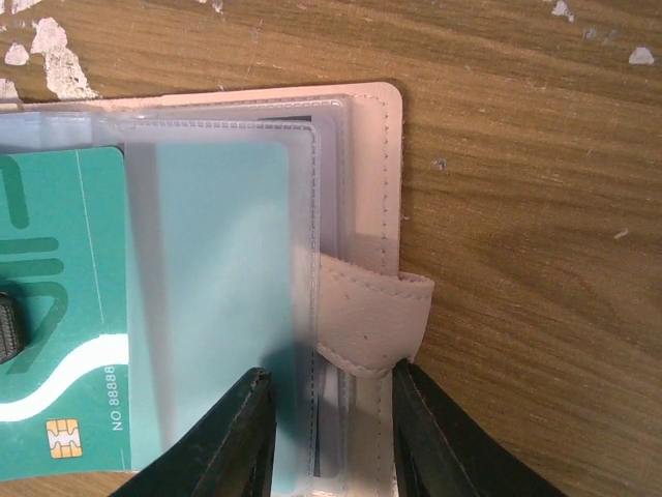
Can you measure the card holder at (372, 155) to the point at (216, 157)? In centimetres, please.
=> ~3.6 centimeters
Give the depth of the card holder at (372, 155) relative to the camera. In centimetres, please.
=> ~8.8 centimeters
Give me the depth of the point at (51, 207). In centimetres, please.
=> ~10.1 centimeters
How much farther than the point at (621, 286) is the point at (112, 99) from the camera? In centimetres, please.
=> ~2.2 centimeters
What is the Euclidean distance between the point at (112, 99) and the point at (348, 224)? In centimetres, please.
=> ~7.1 centimeters
Estimate depth: the point at (192, 167). In centimetres, please.
=> ~9.4 centimeters
